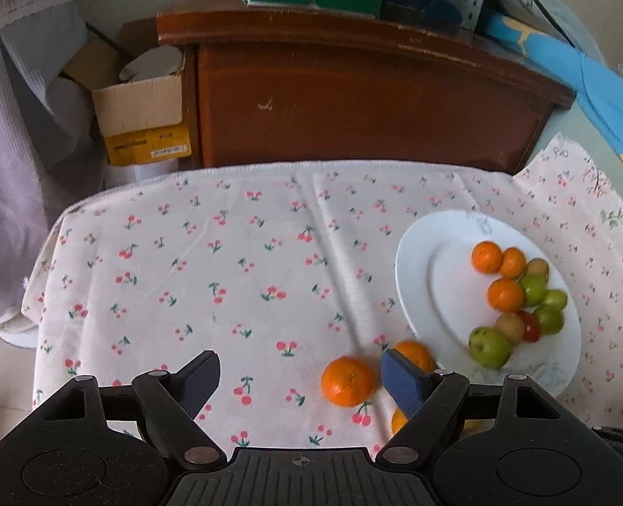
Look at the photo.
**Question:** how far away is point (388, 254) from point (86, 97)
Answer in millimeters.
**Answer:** around 421 mm

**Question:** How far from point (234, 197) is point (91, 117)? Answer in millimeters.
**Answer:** around 267 mm

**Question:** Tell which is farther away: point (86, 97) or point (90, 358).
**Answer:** point (86, 97)

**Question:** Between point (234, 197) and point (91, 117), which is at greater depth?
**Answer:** point (91, 117)

